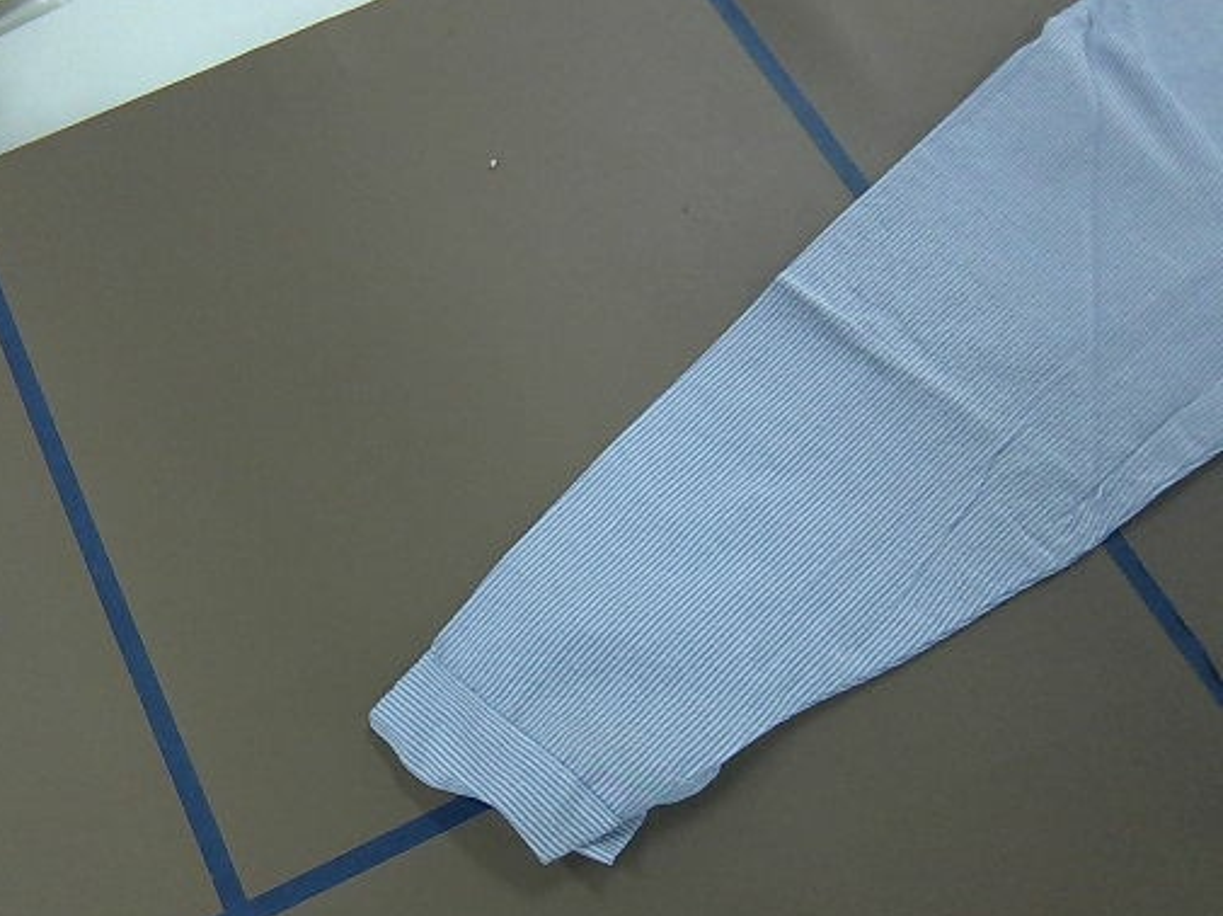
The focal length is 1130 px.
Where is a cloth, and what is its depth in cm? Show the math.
Position in the image: (977, 376)
Endpoints: (749, 312), (1011, 594)
Size in the image = √((1011 - 749)² + (594 - 312)²) = 385 px
True size ≈ 17.1 cm
Distance from the camera = focal length × true size / size in the image = 1130 × 17.1 / 385 = 50.2 cm
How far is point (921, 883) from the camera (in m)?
0.444
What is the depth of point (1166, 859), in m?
0.442
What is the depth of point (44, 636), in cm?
49.4
